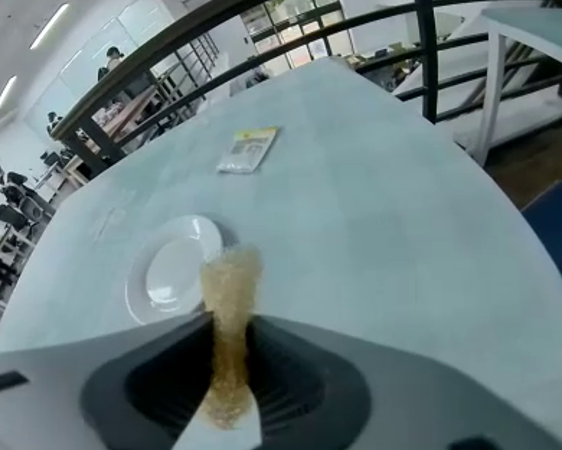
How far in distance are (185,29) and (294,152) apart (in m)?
0.626

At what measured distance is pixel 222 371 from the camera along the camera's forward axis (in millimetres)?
98

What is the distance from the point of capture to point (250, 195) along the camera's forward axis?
11.46 inches

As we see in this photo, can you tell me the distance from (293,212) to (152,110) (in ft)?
8.199

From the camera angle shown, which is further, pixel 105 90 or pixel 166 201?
pixel 105 90

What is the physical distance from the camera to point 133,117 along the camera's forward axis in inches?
50.60

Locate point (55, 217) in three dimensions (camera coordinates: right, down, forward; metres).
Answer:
(-0.992, -0.020, 0.649)

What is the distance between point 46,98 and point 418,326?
654.3 cm

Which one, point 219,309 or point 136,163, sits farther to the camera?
point 136,163

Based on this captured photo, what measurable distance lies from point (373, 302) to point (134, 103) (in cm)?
238.9

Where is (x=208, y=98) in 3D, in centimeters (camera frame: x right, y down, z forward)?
(-105.1, -194.0, 287.4)

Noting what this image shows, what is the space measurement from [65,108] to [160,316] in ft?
19.738

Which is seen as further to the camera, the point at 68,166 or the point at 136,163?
the point at 68,166

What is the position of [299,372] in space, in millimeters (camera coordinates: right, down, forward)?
(8, 51, 69)

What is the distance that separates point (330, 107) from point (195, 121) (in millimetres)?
399

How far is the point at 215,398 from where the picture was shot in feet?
0.325

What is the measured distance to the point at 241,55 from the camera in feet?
15.368

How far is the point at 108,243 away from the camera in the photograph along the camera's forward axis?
1.162 ft

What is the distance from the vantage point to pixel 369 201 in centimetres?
22.6

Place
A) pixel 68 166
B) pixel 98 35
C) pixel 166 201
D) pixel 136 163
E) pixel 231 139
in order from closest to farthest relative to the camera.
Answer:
pixel 166 201, pixel 231 139, pixel 136 163, pixel 68 166, pixel 98 35

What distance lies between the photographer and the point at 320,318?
0.589ft

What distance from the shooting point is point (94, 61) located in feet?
8.832

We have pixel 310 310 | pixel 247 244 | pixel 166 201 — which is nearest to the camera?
pixel 310 310
